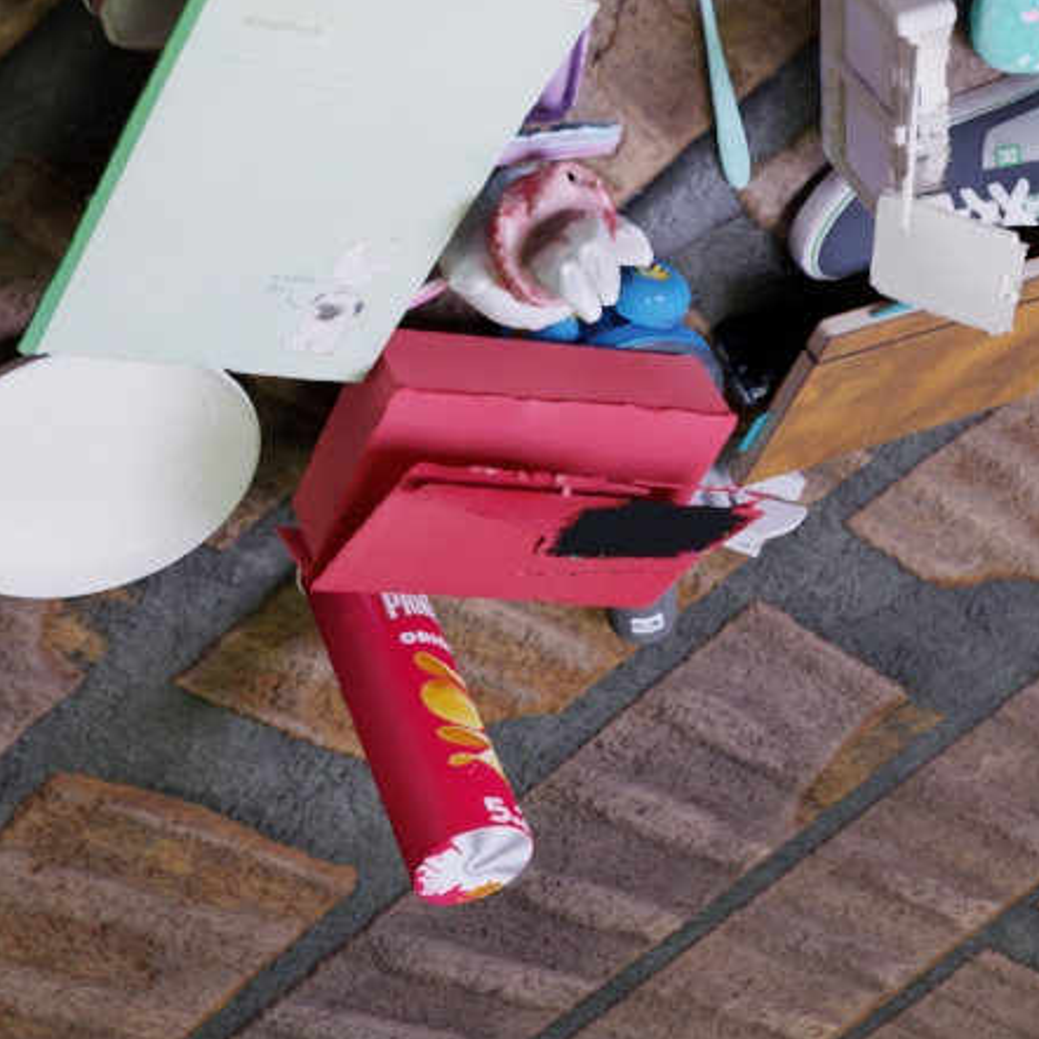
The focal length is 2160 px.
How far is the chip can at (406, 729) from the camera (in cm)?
121.1
